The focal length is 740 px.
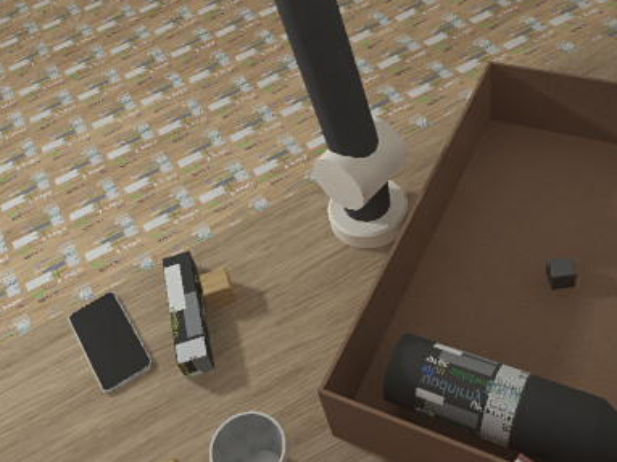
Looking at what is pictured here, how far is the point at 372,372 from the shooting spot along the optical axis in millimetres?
973

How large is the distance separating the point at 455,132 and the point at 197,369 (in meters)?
0.49

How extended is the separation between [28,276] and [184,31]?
1.16 m

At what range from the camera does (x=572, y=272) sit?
0.98 metres

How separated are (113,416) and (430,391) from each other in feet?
1.42

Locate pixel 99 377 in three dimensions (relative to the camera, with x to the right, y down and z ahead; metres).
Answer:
(-0.292, 0.204, 1.034)

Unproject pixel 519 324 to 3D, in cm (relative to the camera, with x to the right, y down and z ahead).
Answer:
(27.7, 12.2, 98.1)

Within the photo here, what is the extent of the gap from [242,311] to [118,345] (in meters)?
0.18

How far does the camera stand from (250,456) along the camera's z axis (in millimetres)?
928

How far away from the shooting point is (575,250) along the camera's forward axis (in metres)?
1.04

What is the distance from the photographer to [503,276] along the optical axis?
1032mm

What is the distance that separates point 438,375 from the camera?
0.86m

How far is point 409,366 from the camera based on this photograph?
87.5cm

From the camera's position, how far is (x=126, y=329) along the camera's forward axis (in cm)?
107.8
